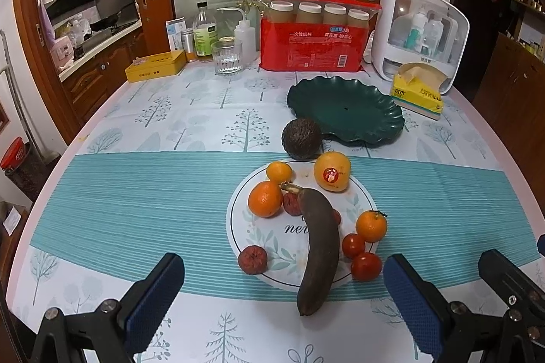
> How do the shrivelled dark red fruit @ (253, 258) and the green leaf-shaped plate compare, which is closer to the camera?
The shrivelled dark red fruit.
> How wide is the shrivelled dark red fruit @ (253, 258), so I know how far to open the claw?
32 millimetres.
